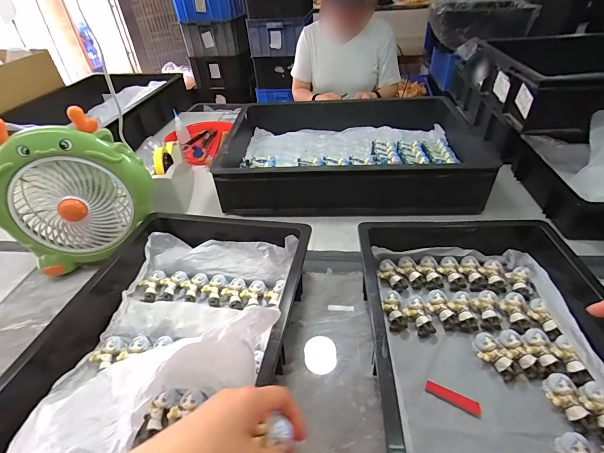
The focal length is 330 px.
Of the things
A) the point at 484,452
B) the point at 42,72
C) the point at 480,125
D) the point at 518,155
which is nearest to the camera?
the point at 484,452

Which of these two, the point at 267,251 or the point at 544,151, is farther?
the point at 544,151

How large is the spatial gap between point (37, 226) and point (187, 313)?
0.354 meters

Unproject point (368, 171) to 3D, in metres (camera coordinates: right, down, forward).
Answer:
(0.139, -0.116, 0.690)

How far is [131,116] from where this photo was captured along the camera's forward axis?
0.967 metres

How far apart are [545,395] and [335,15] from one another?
117.2cm

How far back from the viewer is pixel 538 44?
708mm

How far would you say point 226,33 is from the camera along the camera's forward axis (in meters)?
2.038

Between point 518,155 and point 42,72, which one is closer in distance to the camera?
point 518,155

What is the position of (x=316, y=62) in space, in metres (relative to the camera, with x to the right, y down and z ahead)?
(0.053, -0.603, 1.205)

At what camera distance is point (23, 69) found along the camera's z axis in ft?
3.539

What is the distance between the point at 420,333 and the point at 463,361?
0.212ft

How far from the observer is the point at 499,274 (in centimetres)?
53.0

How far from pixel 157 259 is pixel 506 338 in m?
0.566

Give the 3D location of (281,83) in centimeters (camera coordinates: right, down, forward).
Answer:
(-12.9, -89.7, 206.5)

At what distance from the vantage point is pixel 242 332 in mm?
367

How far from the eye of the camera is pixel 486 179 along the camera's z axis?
0.611 m

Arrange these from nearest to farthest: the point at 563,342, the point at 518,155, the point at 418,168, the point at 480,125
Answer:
the point at 563,342
the point at 418,168
the point at 518,155
the point at 480,125

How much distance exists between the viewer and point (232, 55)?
6.914 ft

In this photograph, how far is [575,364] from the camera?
0.403 m

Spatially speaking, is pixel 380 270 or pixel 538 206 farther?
pixel 538 206

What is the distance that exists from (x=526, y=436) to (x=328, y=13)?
1226 mm

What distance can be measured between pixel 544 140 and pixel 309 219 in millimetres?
507
